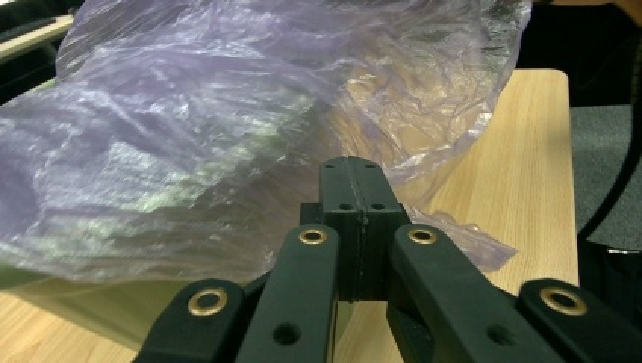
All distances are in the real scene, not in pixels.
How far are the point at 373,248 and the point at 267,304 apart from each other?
0.037 meters

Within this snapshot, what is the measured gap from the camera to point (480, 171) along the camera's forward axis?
13.34 inches

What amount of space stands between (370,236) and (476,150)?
0.326 metres

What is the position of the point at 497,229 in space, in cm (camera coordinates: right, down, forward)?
(15.4, 4.1, 28.6)

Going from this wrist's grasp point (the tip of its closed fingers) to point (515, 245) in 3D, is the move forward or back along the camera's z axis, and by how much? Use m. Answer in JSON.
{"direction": "forward", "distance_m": 0.157}

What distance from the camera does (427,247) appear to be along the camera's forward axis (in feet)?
0.233

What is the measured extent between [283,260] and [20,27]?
2045 millimetres

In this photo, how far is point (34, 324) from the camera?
0.325 metres

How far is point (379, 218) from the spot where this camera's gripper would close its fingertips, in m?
0.031

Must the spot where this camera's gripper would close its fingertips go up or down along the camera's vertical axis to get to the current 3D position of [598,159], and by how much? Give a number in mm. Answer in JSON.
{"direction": "up", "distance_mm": 89}

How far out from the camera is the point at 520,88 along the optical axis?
0.429 metres

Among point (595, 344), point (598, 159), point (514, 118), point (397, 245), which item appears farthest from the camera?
point (598, 159)

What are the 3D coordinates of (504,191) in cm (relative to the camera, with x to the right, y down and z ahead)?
(17.6, 0.9, 31.4)

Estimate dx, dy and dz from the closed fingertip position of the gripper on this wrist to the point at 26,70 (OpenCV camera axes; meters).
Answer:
(-1.458, -0.556, 1.491)

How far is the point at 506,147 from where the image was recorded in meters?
0.356

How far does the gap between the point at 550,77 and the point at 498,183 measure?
0.221m

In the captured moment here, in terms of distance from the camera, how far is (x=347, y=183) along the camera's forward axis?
97mm

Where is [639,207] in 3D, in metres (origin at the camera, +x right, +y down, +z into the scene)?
(1.025, 0.085, 1.051)

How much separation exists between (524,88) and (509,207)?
8.50 inches

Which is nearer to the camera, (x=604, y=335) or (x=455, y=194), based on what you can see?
(x=604, y=335)

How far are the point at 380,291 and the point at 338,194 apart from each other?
0.093 feet

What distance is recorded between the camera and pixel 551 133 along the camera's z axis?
0.355 m

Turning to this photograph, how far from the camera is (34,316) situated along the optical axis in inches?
13.03

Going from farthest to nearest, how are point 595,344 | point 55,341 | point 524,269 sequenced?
1. point 55,341
2. point 524,269
3. point 595,344

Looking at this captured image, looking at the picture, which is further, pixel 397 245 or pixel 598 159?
pixel 598 159

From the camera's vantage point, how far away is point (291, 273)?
6.4 centimetres

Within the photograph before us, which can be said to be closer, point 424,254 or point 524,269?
point 424,254
